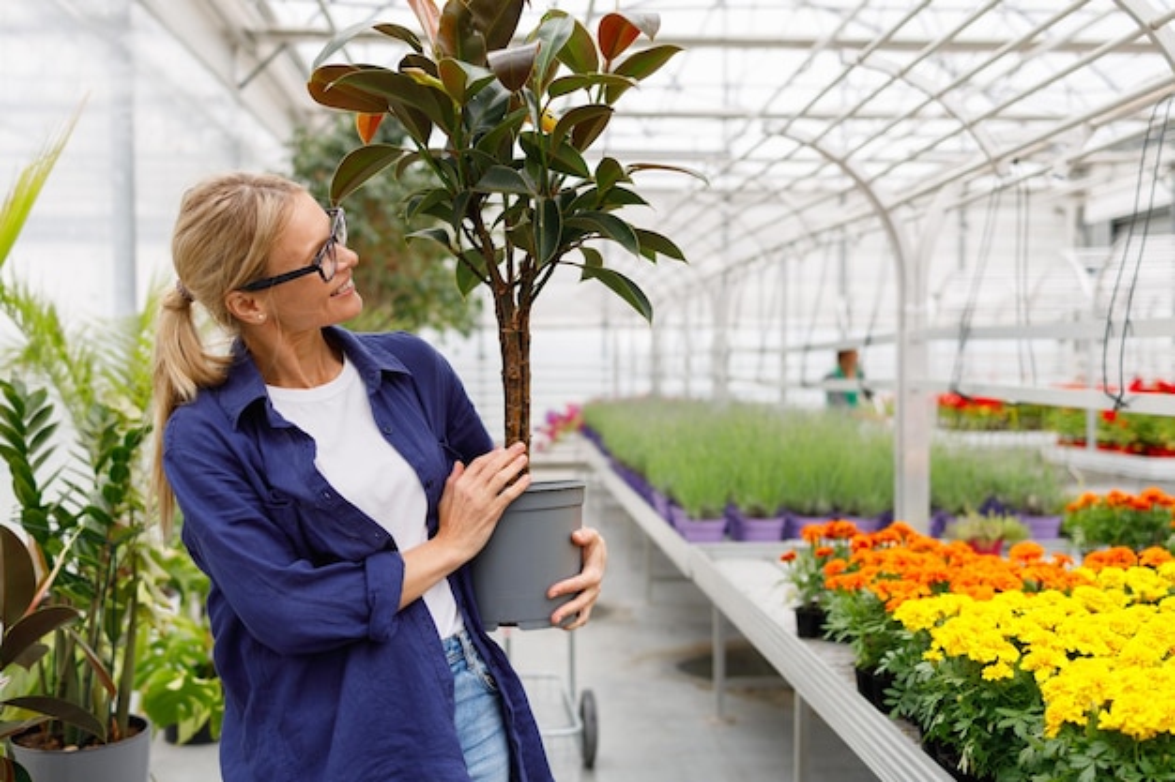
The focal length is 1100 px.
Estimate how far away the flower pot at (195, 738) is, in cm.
377.3
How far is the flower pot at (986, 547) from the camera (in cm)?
363.7
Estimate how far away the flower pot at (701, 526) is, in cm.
420.3
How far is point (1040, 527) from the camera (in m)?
4.199
